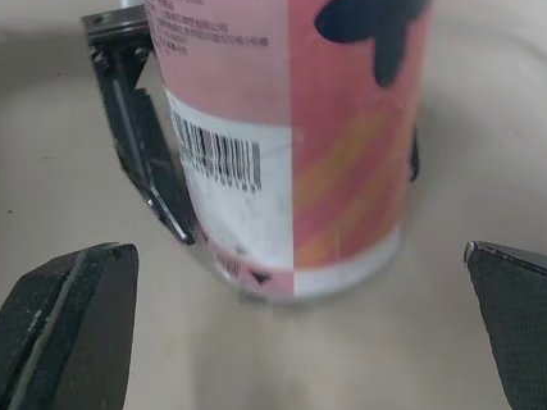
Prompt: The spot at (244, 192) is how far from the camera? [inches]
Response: 4.6

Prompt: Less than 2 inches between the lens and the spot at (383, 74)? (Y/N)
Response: N

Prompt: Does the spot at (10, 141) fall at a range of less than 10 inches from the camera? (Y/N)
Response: Y

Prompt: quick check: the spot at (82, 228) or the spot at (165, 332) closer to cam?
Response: spot at (165, 332)

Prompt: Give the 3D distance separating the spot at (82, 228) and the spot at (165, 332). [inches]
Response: 2.0

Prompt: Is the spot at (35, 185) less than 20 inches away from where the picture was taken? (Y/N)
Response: Y

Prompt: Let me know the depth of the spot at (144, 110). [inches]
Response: 6.4

